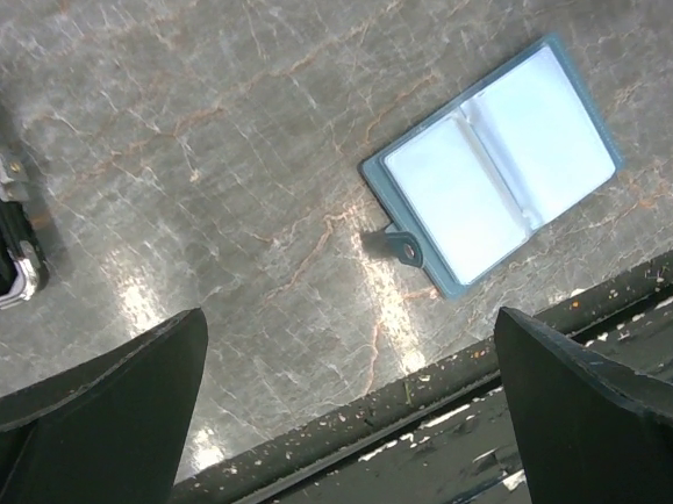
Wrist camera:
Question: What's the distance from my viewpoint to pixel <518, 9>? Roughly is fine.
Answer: About 0.33 meters.

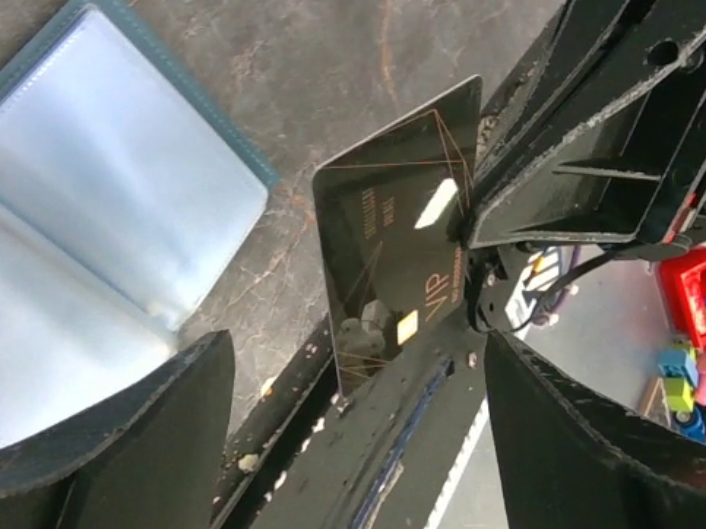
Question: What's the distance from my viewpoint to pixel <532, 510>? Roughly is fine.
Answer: About 0.11 meters.

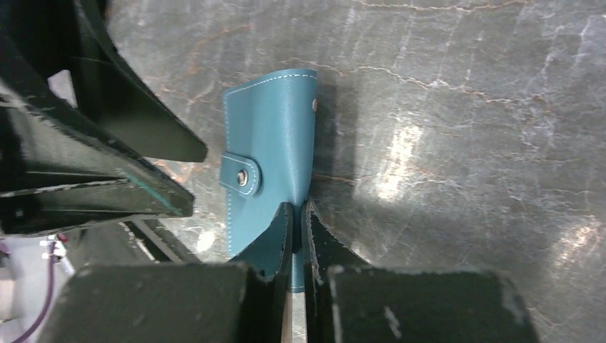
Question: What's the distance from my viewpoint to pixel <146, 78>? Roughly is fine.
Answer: About 0.29 meters.

